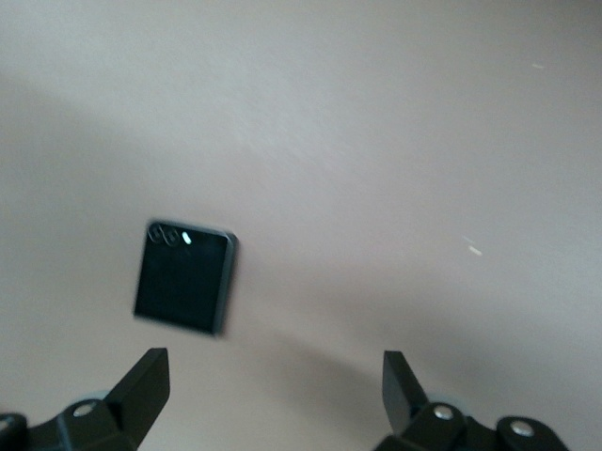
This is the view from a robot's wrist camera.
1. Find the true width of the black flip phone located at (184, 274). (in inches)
3.1 inches.
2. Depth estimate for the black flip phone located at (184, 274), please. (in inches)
11.4 inches.
